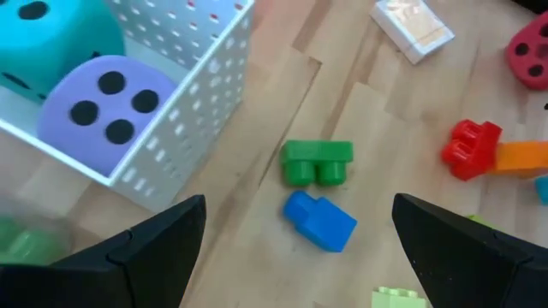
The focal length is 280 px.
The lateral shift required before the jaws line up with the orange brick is 25.2 cm to the right.
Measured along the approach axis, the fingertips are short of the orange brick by 17.9 cm.
